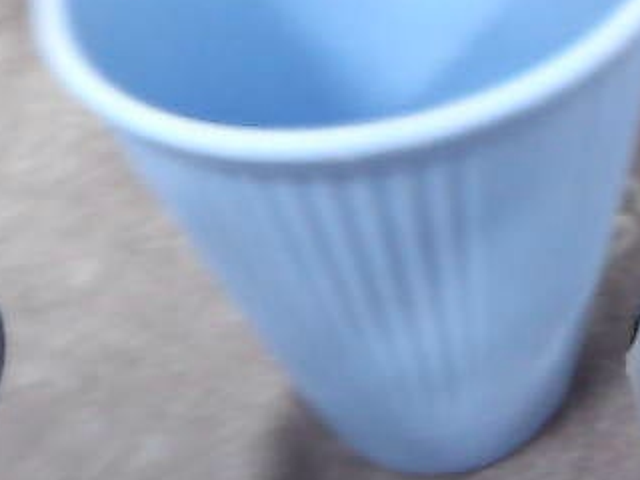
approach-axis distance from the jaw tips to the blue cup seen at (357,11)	3 centimeters
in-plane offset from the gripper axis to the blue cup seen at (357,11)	1 centimeter right, then 4 centimeters up
